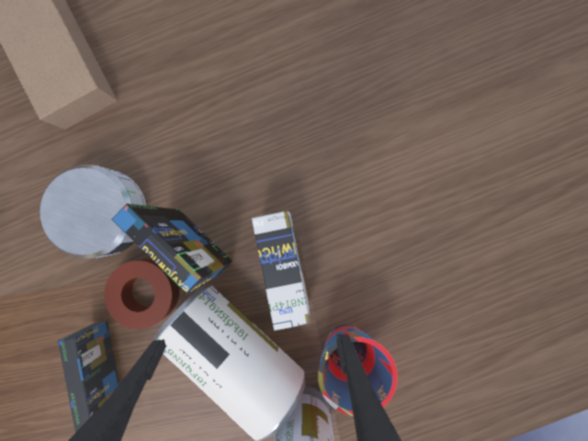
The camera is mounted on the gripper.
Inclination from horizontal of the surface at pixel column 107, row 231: 0 degrees
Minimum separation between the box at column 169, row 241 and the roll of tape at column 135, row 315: 3 centimetres
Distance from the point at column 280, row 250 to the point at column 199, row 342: 9 centimetres
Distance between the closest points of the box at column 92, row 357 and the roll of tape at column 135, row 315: 2 centimetres
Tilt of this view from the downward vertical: 2 degrees
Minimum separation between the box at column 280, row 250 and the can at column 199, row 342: 2 centimetres
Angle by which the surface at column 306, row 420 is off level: 90 degrees
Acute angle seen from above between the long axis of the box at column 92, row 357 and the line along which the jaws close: 80 degrees
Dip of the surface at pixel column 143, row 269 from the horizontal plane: 0 degrees
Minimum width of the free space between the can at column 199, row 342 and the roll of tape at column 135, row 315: 1 centimetre
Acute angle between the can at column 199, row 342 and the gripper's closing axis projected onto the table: 44 degrees
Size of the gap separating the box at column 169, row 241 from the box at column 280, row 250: 4 centimetres
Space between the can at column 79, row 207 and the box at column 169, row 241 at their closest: 2 centimetres
